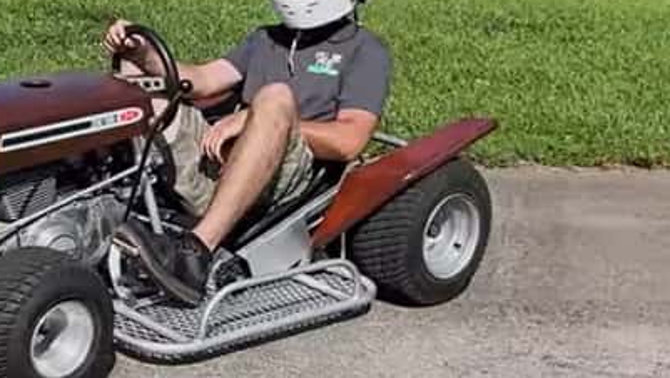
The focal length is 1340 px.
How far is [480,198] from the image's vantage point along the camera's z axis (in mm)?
4811

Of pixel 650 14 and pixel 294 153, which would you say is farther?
pixel 650 14

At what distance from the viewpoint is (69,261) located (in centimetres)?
365

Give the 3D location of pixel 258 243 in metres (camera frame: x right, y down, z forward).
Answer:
(-0.25, 0.17, 4.35)

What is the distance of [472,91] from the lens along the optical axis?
25.1ft

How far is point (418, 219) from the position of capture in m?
4.54

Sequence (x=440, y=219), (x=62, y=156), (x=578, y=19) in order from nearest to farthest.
(x=62, y=156)
(x=440, y=219)
(x=578, y=19)

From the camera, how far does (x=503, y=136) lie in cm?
671

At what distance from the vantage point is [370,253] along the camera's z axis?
178 inches

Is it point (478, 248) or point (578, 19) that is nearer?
point (478, 248)

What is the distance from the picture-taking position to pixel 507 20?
9.87 metres

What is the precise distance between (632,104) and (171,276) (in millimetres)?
4228

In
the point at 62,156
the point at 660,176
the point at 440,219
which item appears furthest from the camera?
the point at 660,176

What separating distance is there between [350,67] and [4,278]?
151 cm

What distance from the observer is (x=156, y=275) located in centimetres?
390

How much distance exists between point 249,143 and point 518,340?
1.07 m

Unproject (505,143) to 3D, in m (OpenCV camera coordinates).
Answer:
(0.82, -0.22, 6.59)

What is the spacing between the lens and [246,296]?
4.25 m

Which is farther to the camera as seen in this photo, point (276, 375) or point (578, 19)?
point (578, 19)

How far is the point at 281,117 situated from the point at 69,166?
671 mm

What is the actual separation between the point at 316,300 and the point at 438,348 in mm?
410

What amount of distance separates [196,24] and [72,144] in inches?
200

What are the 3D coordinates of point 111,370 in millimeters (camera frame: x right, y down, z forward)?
(-641, 519, 3847)
